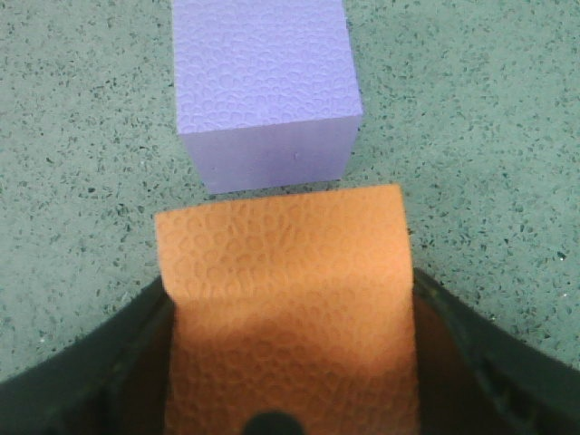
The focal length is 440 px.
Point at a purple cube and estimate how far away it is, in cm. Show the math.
Location: (270, 109)
Endpoints: (177, 97), (358, 91)
Apparent size = sqrt((358 - 177)^2 + (97 - 91)^2) = 181 px
True size: about 6.1 cm
Distance from the camera = focal length * true size / apparent size = 440 * 6.1 / 181 = 14.8 cm
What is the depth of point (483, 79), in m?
0.221
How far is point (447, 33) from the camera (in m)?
0.230
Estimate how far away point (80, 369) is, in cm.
7.1
